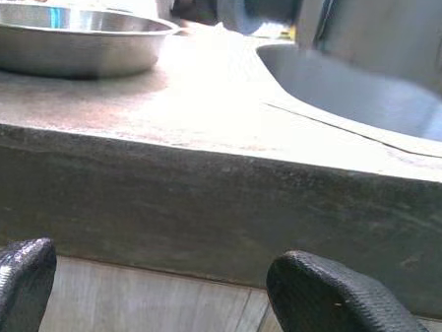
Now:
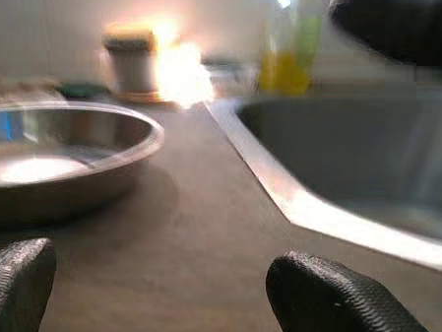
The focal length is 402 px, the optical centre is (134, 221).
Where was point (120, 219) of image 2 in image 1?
[131, 83]
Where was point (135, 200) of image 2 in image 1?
[146, 77]
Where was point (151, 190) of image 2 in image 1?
[161, 74]
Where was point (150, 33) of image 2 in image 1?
out of view
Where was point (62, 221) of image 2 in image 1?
[88, 78]
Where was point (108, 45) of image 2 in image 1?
out of view
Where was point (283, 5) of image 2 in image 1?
out of view
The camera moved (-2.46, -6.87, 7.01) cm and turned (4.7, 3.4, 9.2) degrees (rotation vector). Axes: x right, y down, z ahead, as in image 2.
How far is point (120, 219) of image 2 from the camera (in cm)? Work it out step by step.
Match in image 1: (131, 83)
Lens distortion: small
Corrected for the turn = (131, 83) rotated by (-4.7, -3.4, -9.2) degrees = (89, 122)
Disparity in y = 122 - 219 = -97 px
Pixels from centre = 122 - 221 = -99 px
Depth = (focal length * move down - pixels from centre * move ahead) / disparity = (402 * (-6.87) - (-99) * 7.01) / (-97) = (-2761.74 - (-693.99)) / (-97) = -2067.75 / (-97) = 21.3 cm
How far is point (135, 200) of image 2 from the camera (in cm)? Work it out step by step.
Match in image 1: (146, 77)
Lens distortion: small
Corrected for the turn = (146, 77) rotated by (-4.7, -3.4, -9.2) degrees = (102, 115)
Disparity in y = 115 - 200 = -85 px
Pixels from centre = 115 - 221 = -106 px
Depth = (focal length * move down - pixels from centre * move ahead) / disparity = (402 * (-6.87) - (-106) * 7.01) / (-85) = (-2761.74 - (-743.06)) / (-85) = -2018.68 / (-85) = 23.7 cm
